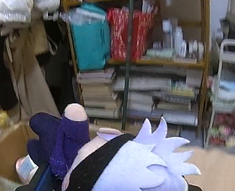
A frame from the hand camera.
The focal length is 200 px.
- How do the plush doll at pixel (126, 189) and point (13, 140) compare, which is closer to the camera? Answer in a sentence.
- Of the two, the plush doll at pixel (126, 189) and point (13, 140), the one nearest the camera is the plush doll at pixel (126, 189).
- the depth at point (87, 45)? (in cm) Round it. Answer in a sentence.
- From the lens, point (87, 45) is about 97 centimeters away.
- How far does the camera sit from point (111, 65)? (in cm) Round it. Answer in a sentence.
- From the viewpoint of this photo, point (111, 65) is 108 centimeters away.
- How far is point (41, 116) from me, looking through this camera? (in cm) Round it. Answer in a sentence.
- Point (41, 116) is at a depth of 13 centimeters.
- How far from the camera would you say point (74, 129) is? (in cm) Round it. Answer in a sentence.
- The distance from the camera to point (74, 129) is 11 centimeters.
